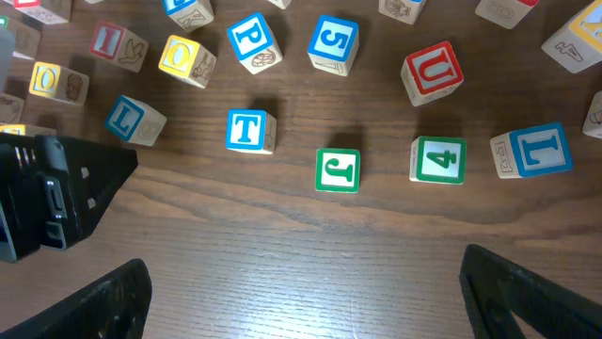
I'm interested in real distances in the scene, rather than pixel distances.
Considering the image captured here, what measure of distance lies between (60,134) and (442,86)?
348 millimetres

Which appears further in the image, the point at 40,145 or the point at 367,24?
the point at 367,24

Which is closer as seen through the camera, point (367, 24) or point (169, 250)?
point (367, 24)

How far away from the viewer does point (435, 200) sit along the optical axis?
228 mm

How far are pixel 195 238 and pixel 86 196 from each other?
0.099 metres

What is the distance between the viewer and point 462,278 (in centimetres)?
9.5

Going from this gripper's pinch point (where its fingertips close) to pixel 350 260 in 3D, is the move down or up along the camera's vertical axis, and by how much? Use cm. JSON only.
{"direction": "down", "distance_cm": 3.7}

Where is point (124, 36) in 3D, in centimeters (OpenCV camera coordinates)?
(-14.7, -11.2, 25.7)

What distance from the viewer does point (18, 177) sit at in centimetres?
16.1

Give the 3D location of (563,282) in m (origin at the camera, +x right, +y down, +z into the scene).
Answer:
(0.183, 0.078, 0.208)

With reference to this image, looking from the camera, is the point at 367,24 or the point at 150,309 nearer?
the point at 367,24

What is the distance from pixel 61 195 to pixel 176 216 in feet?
0.348

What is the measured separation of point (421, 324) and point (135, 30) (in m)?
0.355

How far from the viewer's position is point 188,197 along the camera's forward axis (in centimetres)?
26.9

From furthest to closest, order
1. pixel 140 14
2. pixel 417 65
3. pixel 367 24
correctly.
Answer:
pixel 140 14
pixel 367 24
pixel 417 65

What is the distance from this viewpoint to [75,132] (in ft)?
0.978

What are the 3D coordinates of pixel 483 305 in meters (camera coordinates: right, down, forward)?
(0.052, 0.038, 0.084)

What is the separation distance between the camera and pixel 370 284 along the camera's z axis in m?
0.234

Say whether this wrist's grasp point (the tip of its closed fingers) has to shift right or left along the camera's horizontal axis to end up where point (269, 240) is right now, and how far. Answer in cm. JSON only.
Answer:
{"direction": "left", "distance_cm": 2.3}

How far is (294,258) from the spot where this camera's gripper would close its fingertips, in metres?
0.157

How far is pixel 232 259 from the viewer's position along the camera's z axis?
0.258m

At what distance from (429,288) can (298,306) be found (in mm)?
101

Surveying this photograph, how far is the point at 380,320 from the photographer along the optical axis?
231 mm

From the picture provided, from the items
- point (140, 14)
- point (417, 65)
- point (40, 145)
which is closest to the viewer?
point (40, 145)

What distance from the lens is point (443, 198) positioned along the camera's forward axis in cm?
22.6

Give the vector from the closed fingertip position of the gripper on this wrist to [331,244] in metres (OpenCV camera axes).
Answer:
(0.027, 0.026, 0.147)
